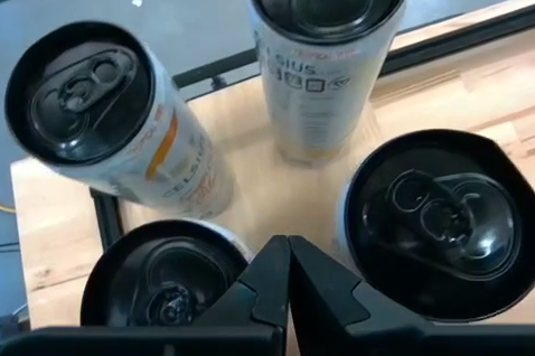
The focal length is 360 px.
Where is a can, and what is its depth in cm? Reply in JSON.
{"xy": [101, 118], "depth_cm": 12.1}
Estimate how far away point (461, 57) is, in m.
0.421
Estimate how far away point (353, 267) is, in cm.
10.3
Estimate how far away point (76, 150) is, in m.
0.121
